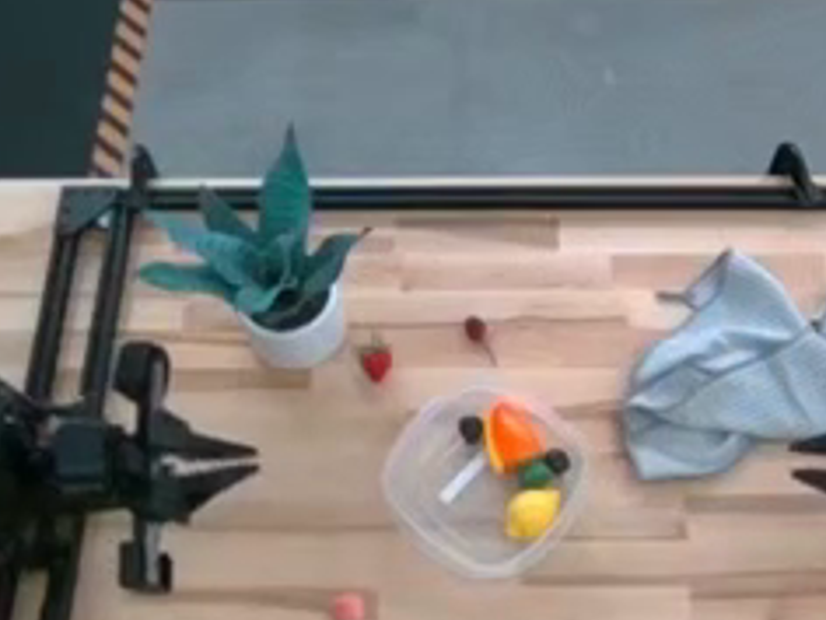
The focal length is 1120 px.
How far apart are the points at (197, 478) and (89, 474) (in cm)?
8.3
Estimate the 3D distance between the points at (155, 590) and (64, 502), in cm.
9.4
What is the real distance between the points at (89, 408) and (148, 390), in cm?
7.2
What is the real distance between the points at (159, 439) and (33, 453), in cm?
10.0
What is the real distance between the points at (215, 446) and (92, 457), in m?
0.093
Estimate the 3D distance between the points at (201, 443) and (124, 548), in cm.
9.2
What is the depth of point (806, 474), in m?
0.853
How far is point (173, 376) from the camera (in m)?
0.890
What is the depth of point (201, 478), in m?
0.826
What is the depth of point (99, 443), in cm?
77.5
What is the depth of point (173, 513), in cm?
83.2
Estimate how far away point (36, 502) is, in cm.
82.8
